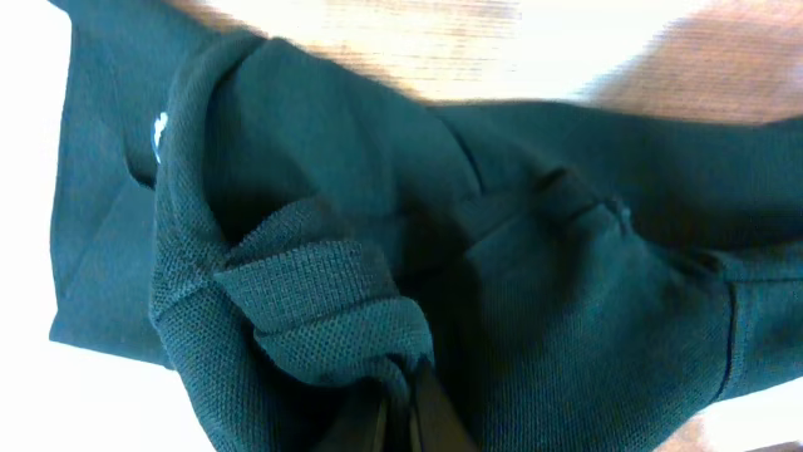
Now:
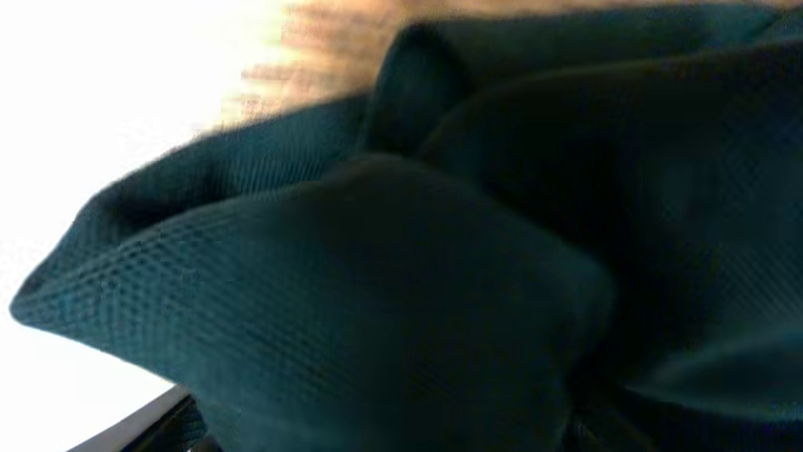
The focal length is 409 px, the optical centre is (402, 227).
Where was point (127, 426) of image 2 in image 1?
on the gripper
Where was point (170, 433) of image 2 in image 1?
on the gripper
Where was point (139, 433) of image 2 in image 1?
on the gripper
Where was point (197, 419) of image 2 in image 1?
on the gripper
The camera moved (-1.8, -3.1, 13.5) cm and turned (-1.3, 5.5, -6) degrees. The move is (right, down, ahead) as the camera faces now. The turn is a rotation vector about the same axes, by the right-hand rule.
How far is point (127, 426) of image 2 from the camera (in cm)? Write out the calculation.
Match in image 1: it moves with the camera, so can't triangulate
Depth ~ 6.0 cm
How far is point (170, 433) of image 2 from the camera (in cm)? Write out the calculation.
Match in image 1: it moves with the camera, so can't triangulate
Depth ~ 6.5 cm
